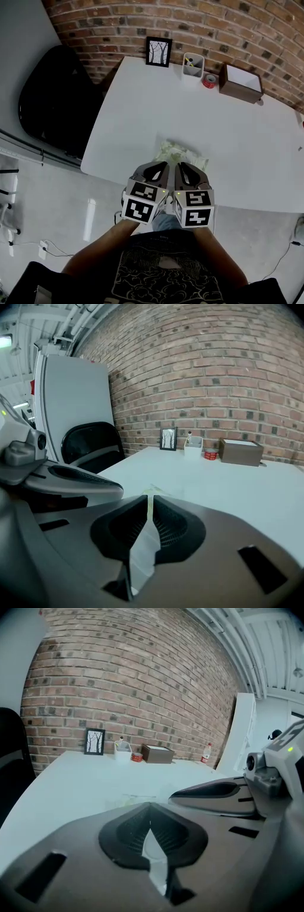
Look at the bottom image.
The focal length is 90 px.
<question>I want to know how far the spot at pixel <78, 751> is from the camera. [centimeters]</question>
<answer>43.7 centimeters</answer>
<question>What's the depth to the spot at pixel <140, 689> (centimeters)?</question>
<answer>46.2 centimeters</answer>
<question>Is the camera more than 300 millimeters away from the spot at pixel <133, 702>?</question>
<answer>Yes</answer>
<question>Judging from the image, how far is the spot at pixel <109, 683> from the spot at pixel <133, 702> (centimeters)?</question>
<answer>17.9 centimeters</answer>
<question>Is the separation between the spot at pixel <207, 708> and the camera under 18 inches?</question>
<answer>No</answer>
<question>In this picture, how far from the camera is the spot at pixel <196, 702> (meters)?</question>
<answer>0.670 meters</answer>
